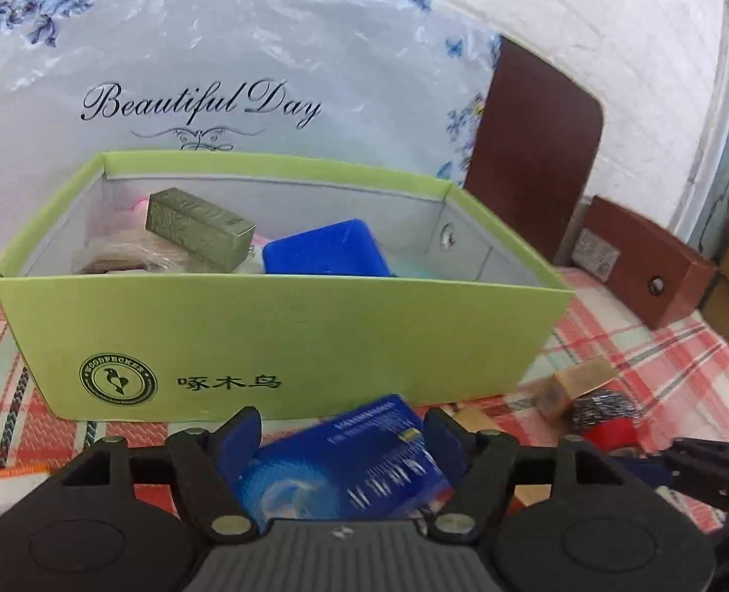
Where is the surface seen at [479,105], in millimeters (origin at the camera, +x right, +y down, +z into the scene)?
(108, -177, 308)

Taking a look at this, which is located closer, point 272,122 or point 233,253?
point 233,253

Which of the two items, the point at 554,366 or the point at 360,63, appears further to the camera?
the point at 554,366

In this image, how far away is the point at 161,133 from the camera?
0.218m

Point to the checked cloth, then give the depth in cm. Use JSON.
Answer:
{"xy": [653, 345], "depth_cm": 36.8}

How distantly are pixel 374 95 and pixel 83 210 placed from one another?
0.729 ft

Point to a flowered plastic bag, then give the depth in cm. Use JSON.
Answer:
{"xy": [225, 54], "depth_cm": 20.6}

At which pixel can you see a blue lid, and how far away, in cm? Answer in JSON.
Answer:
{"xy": [327, 250], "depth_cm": 17.7}

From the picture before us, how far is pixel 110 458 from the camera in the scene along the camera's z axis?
0.236 feet

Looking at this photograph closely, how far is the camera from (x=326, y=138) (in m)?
0.272

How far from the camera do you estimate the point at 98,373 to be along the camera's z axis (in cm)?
12.7

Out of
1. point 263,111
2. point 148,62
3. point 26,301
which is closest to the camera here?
point 26,301

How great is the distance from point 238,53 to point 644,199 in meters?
0.703

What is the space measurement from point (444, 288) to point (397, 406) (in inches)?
2.59

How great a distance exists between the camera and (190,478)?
70 millimetres

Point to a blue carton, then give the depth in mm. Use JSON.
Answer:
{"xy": [347, 462], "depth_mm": 143}

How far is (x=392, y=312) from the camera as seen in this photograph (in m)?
0.154

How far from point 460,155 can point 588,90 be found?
0.218 metres

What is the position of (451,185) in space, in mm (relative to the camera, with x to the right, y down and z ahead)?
(74, -93, 303)

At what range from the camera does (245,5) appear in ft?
0.625

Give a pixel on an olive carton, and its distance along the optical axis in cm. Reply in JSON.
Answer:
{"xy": [200, 227], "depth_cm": 17.7}

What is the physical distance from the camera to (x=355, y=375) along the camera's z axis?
17.4 cm
